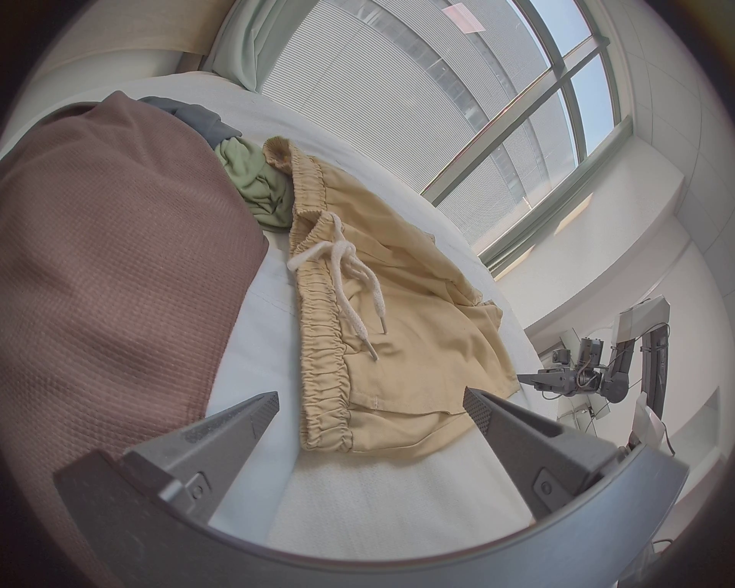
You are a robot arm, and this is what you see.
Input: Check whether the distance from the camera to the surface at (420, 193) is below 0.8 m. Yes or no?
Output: no
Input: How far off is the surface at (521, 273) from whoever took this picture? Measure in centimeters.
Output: 170.5 cm
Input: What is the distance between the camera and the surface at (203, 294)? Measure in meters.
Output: 0.077 m
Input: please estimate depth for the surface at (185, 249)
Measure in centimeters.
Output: 7.7 cm
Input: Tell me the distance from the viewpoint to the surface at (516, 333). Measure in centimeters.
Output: 65.4 cm
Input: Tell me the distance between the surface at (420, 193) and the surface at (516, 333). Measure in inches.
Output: 47.7 in
